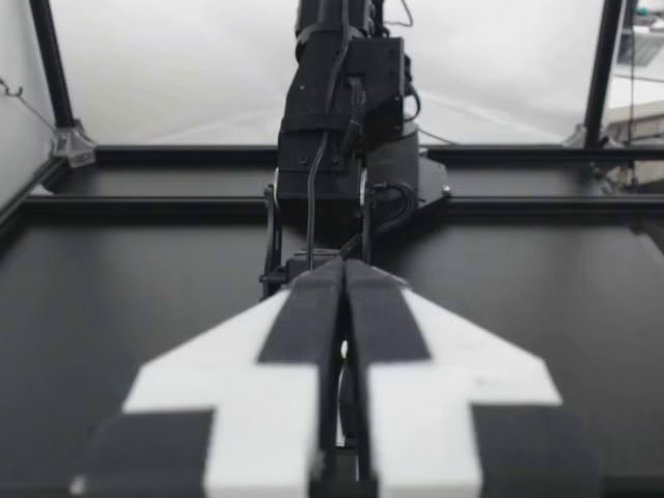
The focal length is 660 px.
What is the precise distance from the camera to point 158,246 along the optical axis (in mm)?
699

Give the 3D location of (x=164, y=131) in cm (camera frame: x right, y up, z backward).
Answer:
(-27.0, 16.4, -94.9)

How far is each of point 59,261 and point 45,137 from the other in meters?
0.250

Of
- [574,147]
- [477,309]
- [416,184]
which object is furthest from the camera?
[574,147]

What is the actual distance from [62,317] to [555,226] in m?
0.508

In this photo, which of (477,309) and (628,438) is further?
(477,309)

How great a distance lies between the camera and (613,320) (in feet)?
1.903

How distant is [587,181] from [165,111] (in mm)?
579

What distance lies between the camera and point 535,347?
551 mm

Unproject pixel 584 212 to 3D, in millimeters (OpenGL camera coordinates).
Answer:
(263, 38, -751)

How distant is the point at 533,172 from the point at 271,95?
390mm

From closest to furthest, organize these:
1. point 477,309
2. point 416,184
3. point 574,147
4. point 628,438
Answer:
1. point 628,438
2. point 477,309
3. point 416,184
4. point 574,147

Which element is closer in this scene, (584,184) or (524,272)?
(524,272)

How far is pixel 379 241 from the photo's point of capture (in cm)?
70.6

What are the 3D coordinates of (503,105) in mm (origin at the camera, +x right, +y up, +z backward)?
(213, 198, -935)

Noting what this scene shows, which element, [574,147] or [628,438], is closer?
[628,438]

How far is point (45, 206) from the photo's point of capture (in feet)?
2.487

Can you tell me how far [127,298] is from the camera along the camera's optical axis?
24.21 inches

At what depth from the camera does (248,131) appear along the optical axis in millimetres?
984

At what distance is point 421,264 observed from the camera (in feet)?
2.183

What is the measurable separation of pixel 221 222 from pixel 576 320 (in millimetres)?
391

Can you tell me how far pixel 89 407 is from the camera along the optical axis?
493mm

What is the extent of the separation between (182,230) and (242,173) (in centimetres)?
15.9
